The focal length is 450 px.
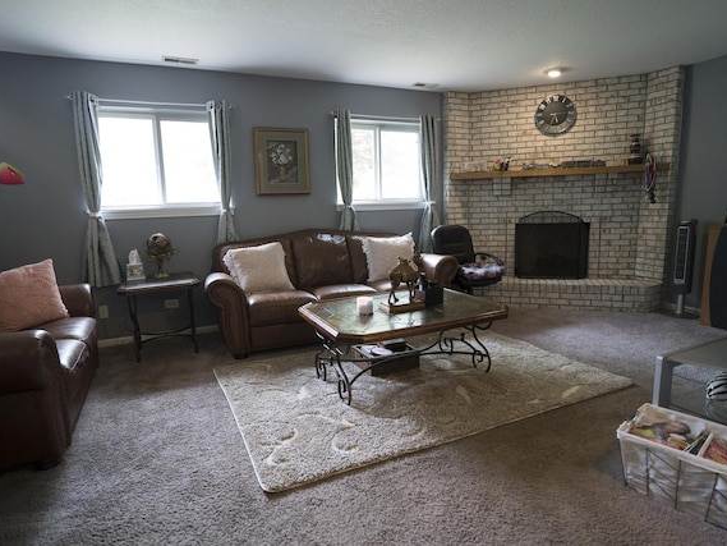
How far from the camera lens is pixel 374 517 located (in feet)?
5.89

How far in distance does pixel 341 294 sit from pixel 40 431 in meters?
2.35

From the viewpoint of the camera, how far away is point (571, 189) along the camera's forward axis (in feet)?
17.4

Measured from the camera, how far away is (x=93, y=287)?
3990mm

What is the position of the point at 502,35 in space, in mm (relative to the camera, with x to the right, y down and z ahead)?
(1083, -1848, 3526)

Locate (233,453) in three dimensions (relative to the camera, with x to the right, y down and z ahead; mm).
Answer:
(-656, 907, 2284)

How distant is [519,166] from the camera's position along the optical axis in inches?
211

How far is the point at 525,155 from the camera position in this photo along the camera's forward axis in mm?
5407

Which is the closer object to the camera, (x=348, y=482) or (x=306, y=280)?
(x=348, y=482)

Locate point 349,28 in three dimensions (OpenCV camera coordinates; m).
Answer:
(-0.10, -1.78, 3.31)

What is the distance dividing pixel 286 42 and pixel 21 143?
7.66 feet

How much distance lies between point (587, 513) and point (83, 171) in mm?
4257

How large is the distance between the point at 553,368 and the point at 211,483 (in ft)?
7.79

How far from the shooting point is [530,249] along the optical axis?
5.52 meters

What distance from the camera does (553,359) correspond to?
3.40 m

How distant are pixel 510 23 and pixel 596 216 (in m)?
2.81

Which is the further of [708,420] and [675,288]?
[675,288]

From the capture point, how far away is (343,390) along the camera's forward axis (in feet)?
9.60

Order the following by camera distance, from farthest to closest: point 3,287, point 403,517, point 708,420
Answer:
1. point 3,287
2. point 708,420
3. point 403,517

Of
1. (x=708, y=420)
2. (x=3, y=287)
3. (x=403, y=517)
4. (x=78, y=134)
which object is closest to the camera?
(x=403, y=517)

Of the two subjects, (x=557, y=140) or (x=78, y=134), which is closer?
(x=78, y=134)

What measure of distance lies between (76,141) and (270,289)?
2059 millimetres

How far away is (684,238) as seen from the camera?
4.48m
